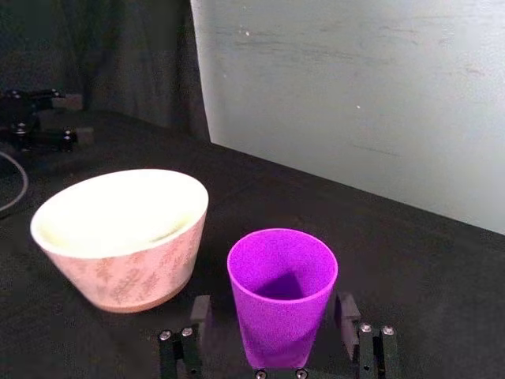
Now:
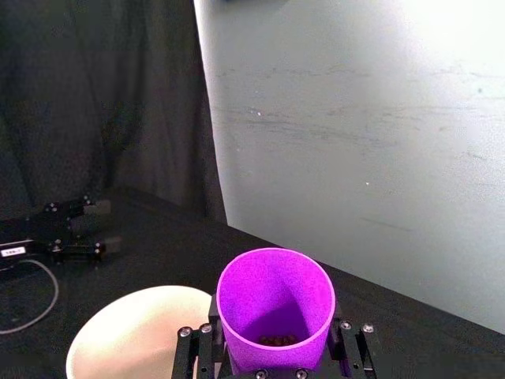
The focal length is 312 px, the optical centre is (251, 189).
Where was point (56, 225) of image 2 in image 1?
[19, 111]
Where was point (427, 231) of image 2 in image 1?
[414, 155]
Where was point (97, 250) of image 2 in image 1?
[67, 137]
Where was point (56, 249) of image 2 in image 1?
[20, 131]
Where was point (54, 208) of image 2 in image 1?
[17, 95]
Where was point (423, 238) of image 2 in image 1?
[410, 163]
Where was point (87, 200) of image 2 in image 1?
[55, 93]
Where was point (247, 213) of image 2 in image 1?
[233, 145]
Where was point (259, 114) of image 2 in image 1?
[247, 33]
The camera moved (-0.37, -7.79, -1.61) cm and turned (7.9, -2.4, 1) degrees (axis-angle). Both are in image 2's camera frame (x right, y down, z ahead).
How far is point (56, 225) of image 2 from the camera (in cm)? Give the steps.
In image 1: (19, 111)
Lens distortion: small
With the camera's turn undone = (19, 111) rotated by (-7.9, 2.4, -1) degrees = (43, 161)
Disparity in y = 161 − 225 = -64 px
Pixels from centre = 161 − 189 = -28 px
Depth = (focal length × move down − pixels from centre × move ahead) / disparity = (312 × (-7.79) − (-28) × (-1.61)) / (-64) = (-2430.48 − 45.08) / (-64) = -2475.56 / (-64) = 38.7 cm
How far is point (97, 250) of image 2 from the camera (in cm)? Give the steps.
In image 1: (67, 137)
Lens distortion: small
With the camera's turn undone = (67, 137) rotated by (-7.9, 2.4, -1) degrees = (86, 184)
Disparity in y = 184 − 250 = -66 px
Pixels from centre = 184 − 189 = -5 px
Depth = (focal length × move down − pixels from centre × move ahead) / disparity = (312 × (-7.79) − (-5) × (-1.61)) / (-66) = (-2430.48 − 8.05) / (-66) = -2438.53 / (-66) = 36.9 cm
